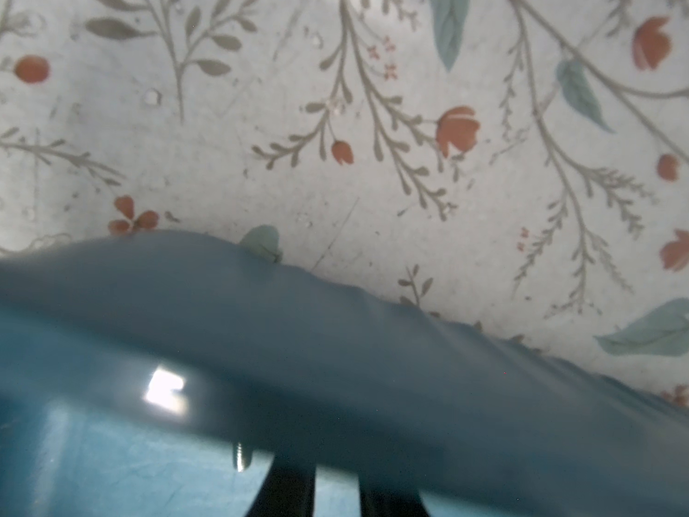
the surface at (122, 171) observed depth: 8.0cm
d(the surface at (402, 238), the surface at (508, 271)): 3.4cm
lens-to-surface at (402, 238) distance: 8.9cm
depth to the surface at (84, 460): 9.3cm
distance camera to the surface at (508, 271): 9.4cm
the surface at (589, 307) camera range: 9.9cm
